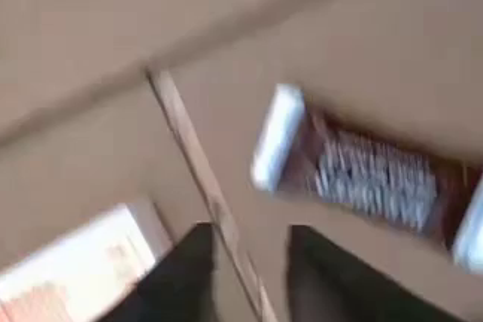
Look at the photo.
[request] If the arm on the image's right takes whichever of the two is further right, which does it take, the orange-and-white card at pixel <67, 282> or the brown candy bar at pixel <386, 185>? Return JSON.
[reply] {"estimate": "the brown candy bar"}
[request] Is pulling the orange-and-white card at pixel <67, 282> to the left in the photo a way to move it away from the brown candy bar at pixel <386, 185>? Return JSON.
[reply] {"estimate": "yes"}
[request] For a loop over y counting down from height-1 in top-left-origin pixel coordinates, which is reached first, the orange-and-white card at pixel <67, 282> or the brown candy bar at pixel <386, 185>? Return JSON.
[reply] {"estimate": "the orange-and-white card"}
